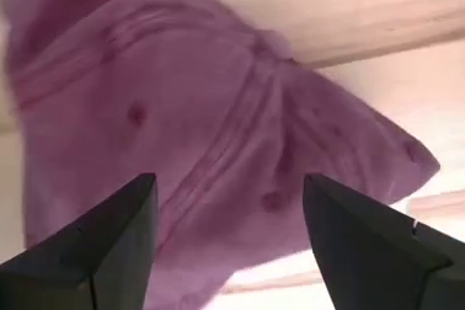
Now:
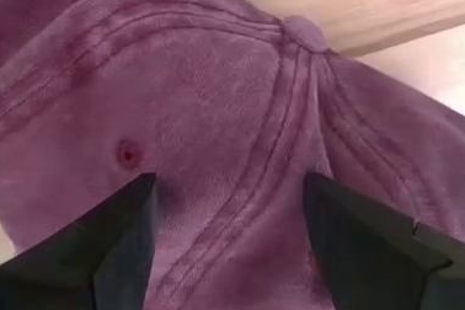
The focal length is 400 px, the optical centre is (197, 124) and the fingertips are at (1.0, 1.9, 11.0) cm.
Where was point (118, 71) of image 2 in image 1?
[136, 55]
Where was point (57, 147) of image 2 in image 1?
[85, 104]
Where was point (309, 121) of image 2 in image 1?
[270, 104]
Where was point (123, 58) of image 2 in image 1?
[140, 45]
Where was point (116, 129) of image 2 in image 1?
[129, 95]
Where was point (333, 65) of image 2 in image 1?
[295, 70]
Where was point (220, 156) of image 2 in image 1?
[201, 122]
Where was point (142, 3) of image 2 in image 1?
[158, 5]
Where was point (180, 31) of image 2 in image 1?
[183, 30]
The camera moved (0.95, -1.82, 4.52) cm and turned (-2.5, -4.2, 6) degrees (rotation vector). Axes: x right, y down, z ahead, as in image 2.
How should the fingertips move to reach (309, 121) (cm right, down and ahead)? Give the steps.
In image 1: (270, 104)
Lens distortion: small
Corrected for the turn = (270, 104) rotated by (2.5, 4.2, -6) degrees = (298, 77)
Shift in y = 77 - 121 = -44 px
Pixels from centre = 77 - 124 = -47 px
Depth = (focal length * move down - pixels from centre * move ahead) / shift = (400 * (-1.82) - (-47) * 4.52) / (-44) = (-728 - (-212.44)) / (-44) = -515.56 / (-44) = 11.7 cm
Right of the camera = (x - centre x) * depth / focal length = (309 - 197) * 11.7 / 400 = 3.3 cm
Down from the camera = (y - centre y) * depth / focal length = (121 - 124) * 11.7 / 400 = -0.1 cm
From the fingertips = (right, down, depth) - fingertips = (3.3, -0.1, 11.7) - (1.0, 1.9, 11.0) = (2.3, -2.0, 0.7) cm
Between the fingers? maybe
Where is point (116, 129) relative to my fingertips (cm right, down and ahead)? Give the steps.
In image 1: (129, 95)
Lens distortion: small
Corrected for the turn = (129, 95) rotated by (2.5, 4.2, -6) degrees = (155, 83)
Shift in y = 83 - 129 = -46 px
Pixels from centre = 83 - 124 = -41 px
Depth = (focal length * move down - pixels from centre * move ahead) / shift = (400 * (-1.82) - (-41) * 4.52) / (-46) = (-728 - (-185.32)) / (-46) = -542.68 / (-46) = 11.8 cm
Right of the camera = (x - centre x) * depth / focal length = (116 - 197) * 11.8 / 400 = -2.4 cm
Down from the camera = (y - centre y) * depth / focal length = (129 - 124) * 11.8 / 400 = 0.1 cm
From the fingertips = (right, down, depth) - fingertips = (-2.4, 0.1, 11.8) - (1.0, 1.9, 11.0) = (-3.4, -1.8, 0.8) cm
Between the fingers? maybe
